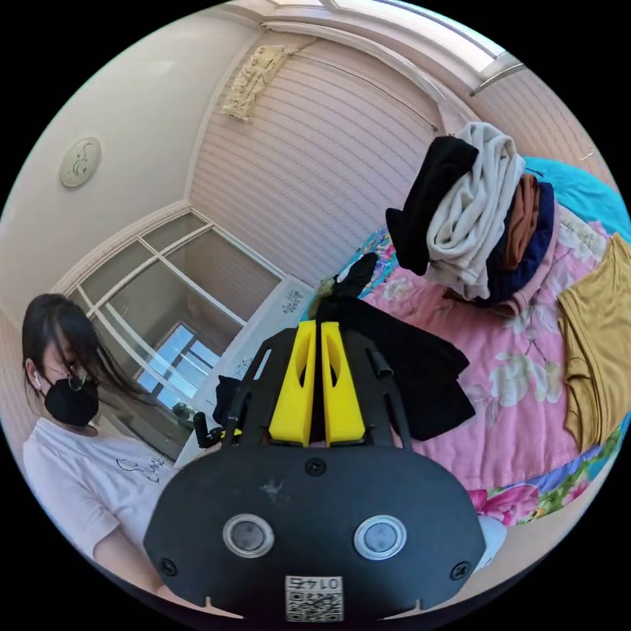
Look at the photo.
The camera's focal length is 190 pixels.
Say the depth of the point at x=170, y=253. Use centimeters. It's roughly 190cm from the lens.
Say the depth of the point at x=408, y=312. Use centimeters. It's roughly 62cm from the lens.
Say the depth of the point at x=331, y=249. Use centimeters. It's roughly 219cm from the lens.
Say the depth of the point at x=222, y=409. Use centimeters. It's roughly 109cm from the lens.
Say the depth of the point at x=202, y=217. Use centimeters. It's roughly 225cm from the lens.
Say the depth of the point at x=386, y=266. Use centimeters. It's roughly 107cm from the lens.
